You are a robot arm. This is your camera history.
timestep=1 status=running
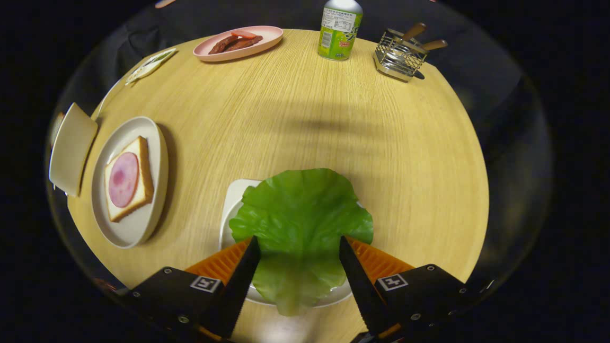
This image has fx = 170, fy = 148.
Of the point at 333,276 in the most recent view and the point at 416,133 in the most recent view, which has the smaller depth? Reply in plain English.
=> The closer one is the point at 333,276 in the most recent view.
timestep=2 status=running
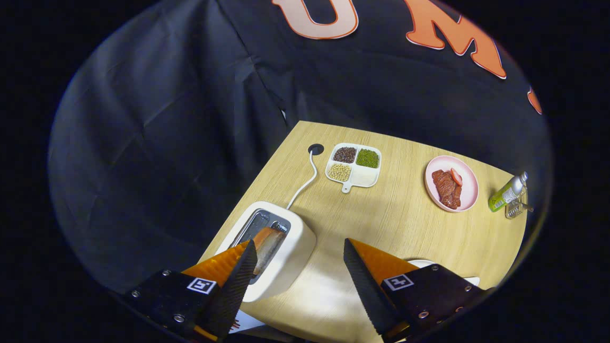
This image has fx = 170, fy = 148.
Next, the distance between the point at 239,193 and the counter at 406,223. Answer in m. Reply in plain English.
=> Somewhere around 0.848 metres.
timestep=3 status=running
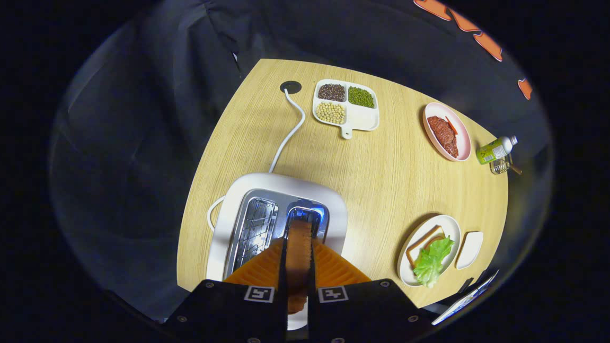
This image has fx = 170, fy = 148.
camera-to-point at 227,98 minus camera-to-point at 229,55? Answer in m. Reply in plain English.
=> My estimate is 0.177 metres.
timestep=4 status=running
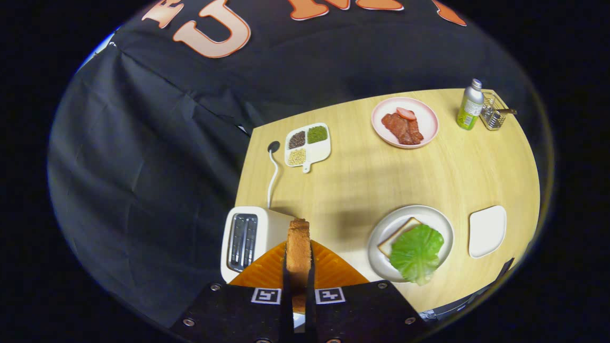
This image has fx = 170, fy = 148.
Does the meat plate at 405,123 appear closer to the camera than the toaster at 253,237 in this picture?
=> No.
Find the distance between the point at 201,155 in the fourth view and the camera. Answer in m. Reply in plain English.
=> 0.821 metres or so.
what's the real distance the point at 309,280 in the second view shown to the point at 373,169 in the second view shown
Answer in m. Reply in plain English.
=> roughly 0.366 metres
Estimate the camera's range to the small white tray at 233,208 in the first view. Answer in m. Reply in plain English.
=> Depth: 0.148 metres.
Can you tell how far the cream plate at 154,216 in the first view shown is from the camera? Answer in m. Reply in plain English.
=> Depth: 0.121 metres.
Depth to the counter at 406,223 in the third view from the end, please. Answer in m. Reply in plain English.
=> The depth is 0.357 metres.
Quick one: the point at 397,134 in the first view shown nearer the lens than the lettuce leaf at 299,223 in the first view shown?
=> No.
